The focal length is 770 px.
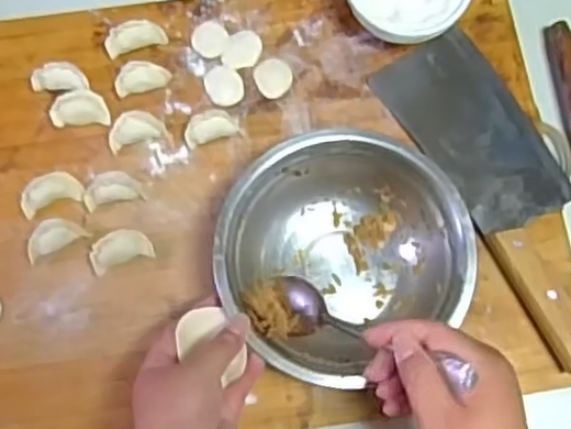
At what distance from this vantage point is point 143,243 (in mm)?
570

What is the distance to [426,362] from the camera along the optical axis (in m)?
0.430

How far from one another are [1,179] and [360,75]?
0.960 ft

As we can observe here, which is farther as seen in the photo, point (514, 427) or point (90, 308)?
point (90, 308)

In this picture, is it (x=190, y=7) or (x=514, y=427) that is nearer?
(x=514, y=427)

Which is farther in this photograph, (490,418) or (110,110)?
(110,110)

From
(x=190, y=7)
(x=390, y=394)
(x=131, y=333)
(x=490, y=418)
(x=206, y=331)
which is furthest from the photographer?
(x=190, y=7)

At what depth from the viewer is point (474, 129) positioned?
609 millimetres

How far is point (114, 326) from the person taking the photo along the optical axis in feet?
1.863

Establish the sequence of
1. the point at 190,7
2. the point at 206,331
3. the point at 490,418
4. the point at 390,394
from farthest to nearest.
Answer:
1. the point at 190,7
2. the point at 206,331
3. the point at 390,394
4. the point at 490,418

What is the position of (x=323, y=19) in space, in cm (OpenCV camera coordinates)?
(3.1, -16.1, 63.6)

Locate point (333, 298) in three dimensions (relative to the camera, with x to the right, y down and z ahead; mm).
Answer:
(36, 63, 583)

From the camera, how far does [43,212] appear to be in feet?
1.904

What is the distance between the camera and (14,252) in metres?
0.577

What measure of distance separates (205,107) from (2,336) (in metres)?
0.232

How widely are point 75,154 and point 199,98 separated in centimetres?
10.7

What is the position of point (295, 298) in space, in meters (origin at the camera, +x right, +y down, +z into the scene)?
(0.007, 0.057, 0.520)

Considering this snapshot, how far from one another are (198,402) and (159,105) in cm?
25.8

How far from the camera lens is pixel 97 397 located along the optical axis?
556mm

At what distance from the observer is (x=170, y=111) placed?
61.1cm

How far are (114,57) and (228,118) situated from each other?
107 millimetres

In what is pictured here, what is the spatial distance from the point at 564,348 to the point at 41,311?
1.251 feet

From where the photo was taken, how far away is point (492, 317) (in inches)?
22.85
